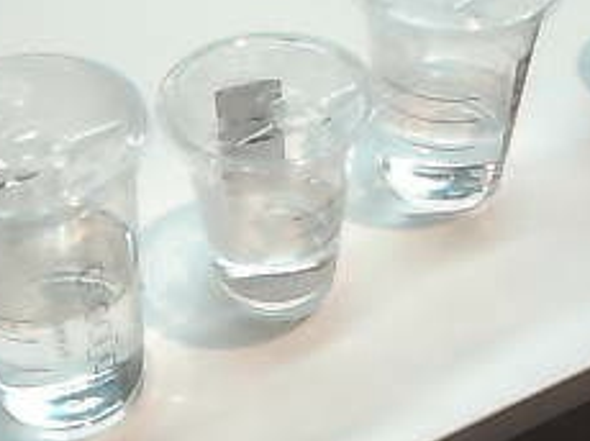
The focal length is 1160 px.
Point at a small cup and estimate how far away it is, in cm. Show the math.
Position in the image: (262, 108)
Endpoints: (262, 34), (262, 314)
Size in the image = 314 - 34 = 280 px
Actual size ≈ 12.7 cm
Depth = focal length * actual size / size in the image = 1160 * 12.7 / 280 = 52.6 cm
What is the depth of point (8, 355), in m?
0.46
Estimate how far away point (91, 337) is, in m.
0.46
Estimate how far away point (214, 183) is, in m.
0.48
